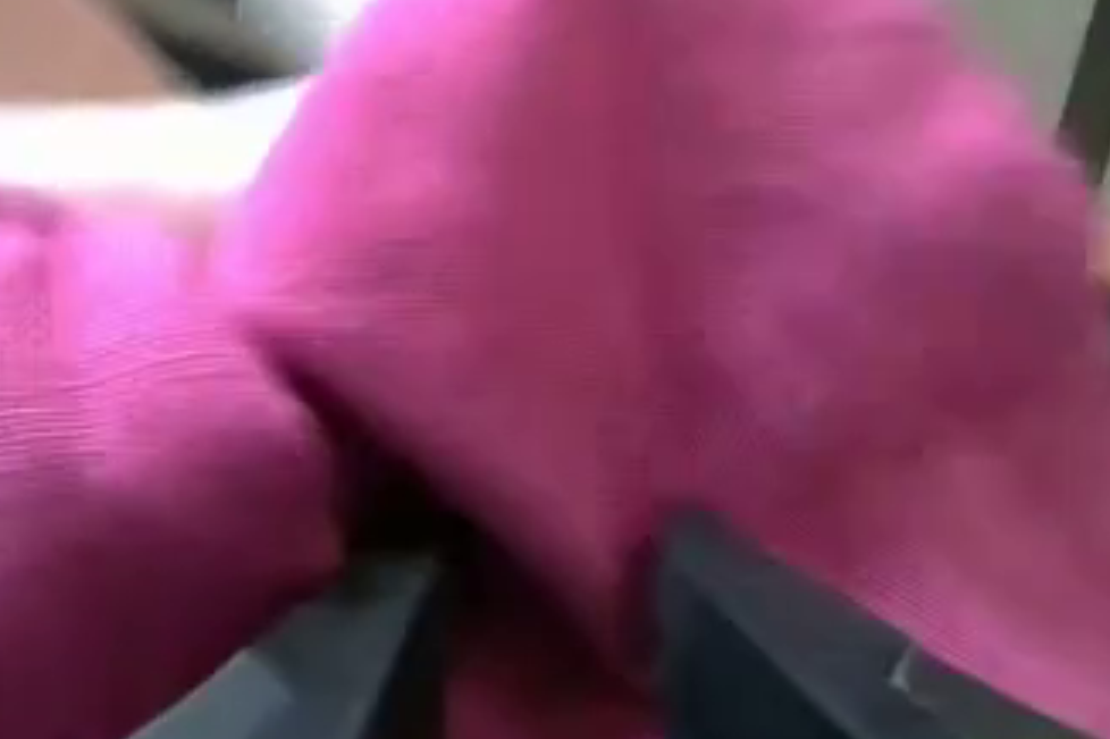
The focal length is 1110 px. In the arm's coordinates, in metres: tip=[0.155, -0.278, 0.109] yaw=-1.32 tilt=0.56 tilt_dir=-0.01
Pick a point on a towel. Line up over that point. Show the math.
Towel: at (648, 253)
Spot straight below the gripper: (551, 553)
Error right in the picture ≈ 0.010 m
Error up in the picture ≈ 0.030 m
Picture right, in the arm's axes = (cos(yaw), sin(yaw)) = (cos(-1.32), sin(-1.32)) = (0.248, -0.969)
Picture up, in the arm's axes = (-sin(yaw), cos(yaw)) = (0.969, 0.248)
Move = error right * picture right + error up * picture up = 0.010 * (0.248, -0.969) + 0.030 * (0.969, 0.248) = (0.032, -0.002) m
Target = tip + move = (0.155, -0.278) + (0.032, -0.002) = (0.187, -0.280) m
Length of the move = sqrt(0.032^2 + (-0.002)^2) = 0.032 m
Lined up to begin with (within 0.02 m)? 0.032 >= 0.02, so no
